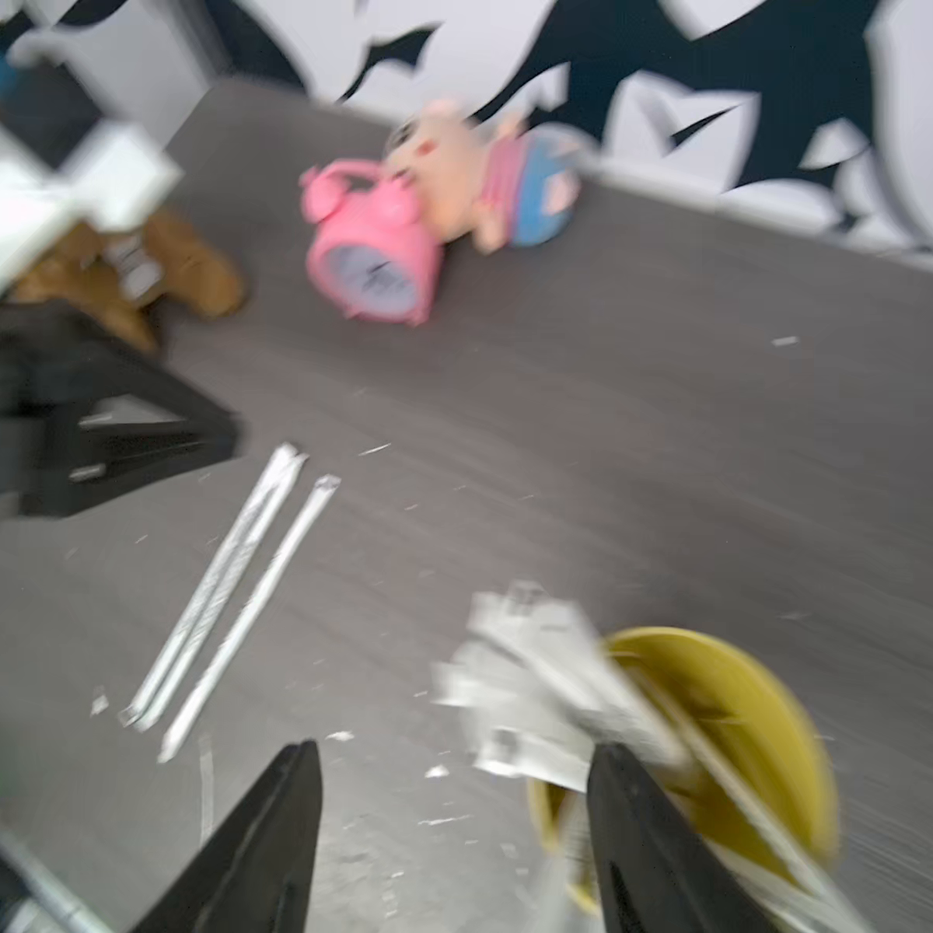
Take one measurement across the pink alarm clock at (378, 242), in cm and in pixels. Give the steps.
Real size ≈ 10.3 cm
Edges: (310, 246), (437, 239)
Size in the image = sqrt((437 - 310)^2 + (246 - 239)^2) = 127 px
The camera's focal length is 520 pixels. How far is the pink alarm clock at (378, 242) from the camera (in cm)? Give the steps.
Depth = focal length * real size / size in the image = 520 * 10.3 / 127 = 42.2 cm
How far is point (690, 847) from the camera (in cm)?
6.8
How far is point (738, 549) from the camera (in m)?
0.386
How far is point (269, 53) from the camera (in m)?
0.618
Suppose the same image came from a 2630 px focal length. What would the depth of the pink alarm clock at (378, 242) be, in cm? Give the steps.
Depth = focal length * real size / size in the image = 2630 * 10.3 / 127 = 213.3 cm
